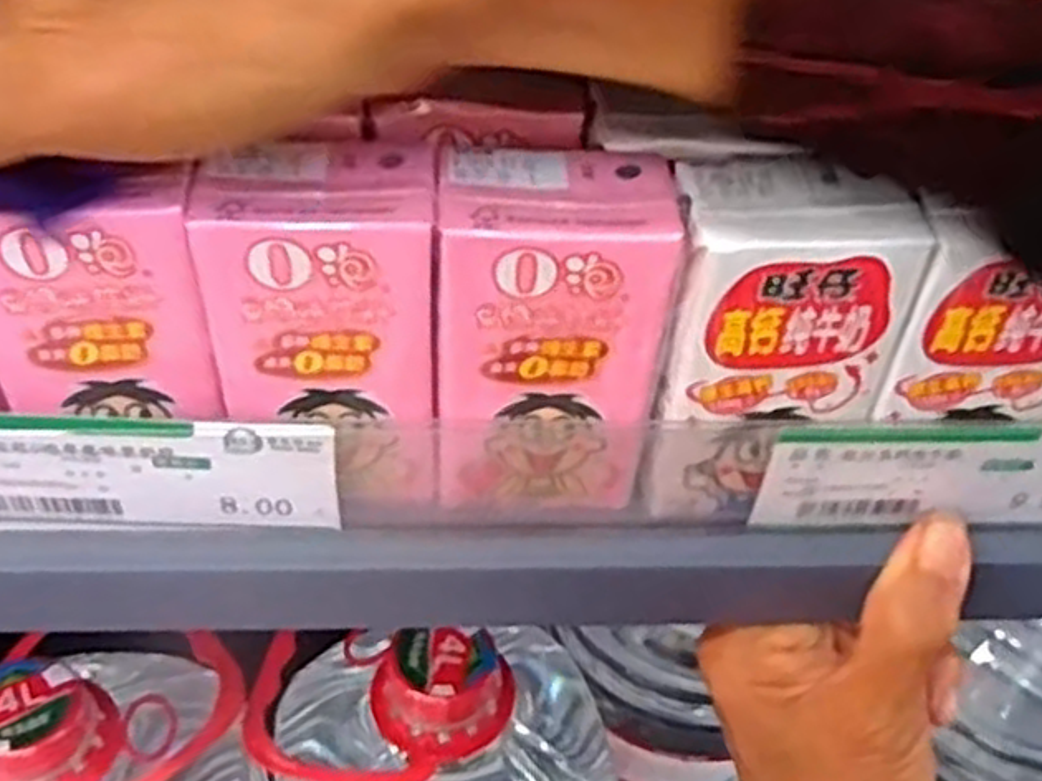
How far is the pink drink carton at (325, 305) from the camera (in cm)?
25.5
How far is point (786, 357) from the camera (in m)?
0.240
